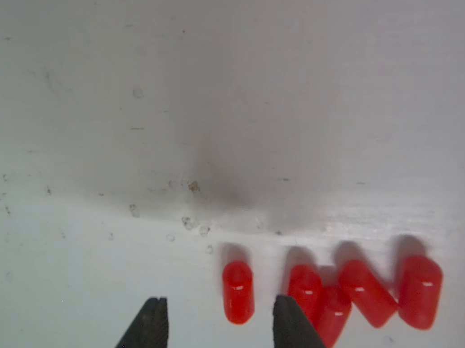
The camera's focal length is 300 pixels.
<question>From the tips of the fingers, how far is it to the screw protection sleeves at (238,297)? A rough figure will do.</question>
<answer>0.02 m</answer>
